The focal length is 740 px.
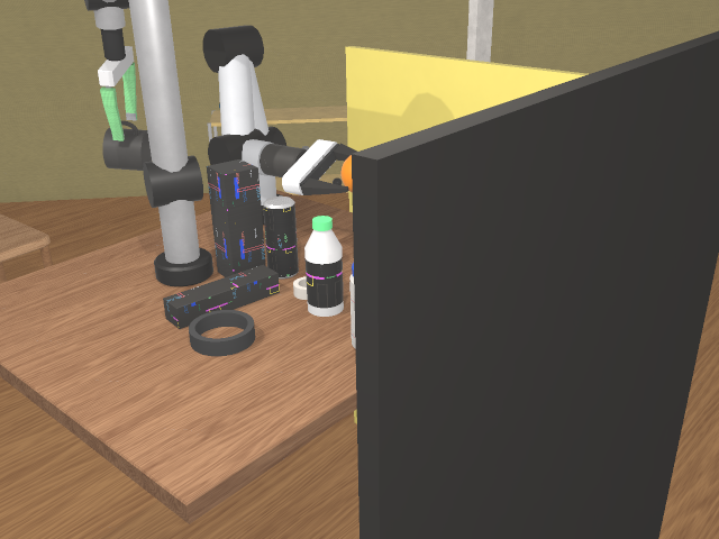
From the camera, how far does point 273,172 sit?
4.373ft

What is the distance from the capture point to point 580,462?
859 millimetres

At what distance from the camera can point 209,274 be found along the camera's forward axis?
1.27 metres

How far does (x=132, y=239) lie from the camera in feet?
4.71

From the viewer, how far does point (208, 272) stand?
1.26 meters

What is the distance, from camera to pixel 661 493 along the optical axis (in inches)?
48.64

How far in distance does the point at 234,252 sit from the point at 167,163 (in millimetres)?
178

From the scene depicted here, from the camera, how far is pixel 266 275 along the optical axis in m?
1.19

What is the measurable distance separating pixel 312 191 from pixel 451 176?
2.583 feet

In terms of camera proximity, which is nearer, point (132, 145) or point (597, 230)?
point (597, 230)

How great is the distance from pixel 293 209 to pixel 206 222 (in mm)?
349

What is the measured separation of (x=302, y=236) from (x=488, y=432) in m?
0.85

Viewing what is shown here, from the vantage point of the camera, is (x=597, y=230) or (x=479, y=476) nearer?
(x=479, y=476)

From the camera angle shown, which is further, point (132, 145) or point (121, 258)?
point (132, 145)

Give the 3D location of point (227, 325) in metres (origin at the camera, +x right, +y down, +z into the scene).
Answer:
(-0.200, 0.084, 1.119)

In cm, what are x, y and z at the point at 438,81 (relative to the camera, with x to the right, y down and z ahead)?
(17.4, -41.3, 162.1)

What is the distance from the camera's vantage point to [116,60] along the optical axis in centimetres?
152.4

